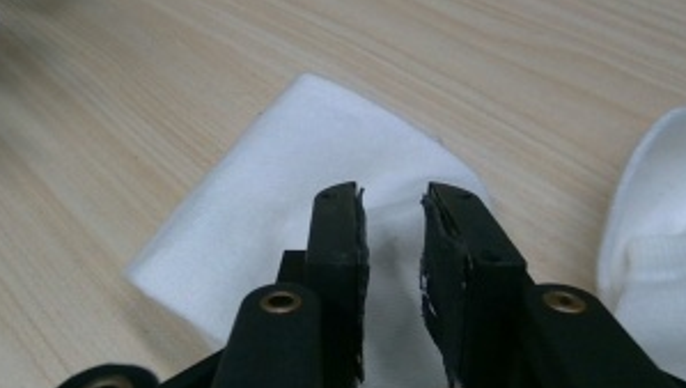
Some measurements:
Are the camera and the surface at (x=239, y=76) separated by more than 8 centimeters? (yes/no)
Answer: yes
Are the camera and the surface at (x=278, y=14) separated by more than 9 centimeters? (yes/no)
Answer: yes
Are the camera and the surface at (x=159, y=74) separated by more than 37 centimeters? (yes/no)
Answer: no
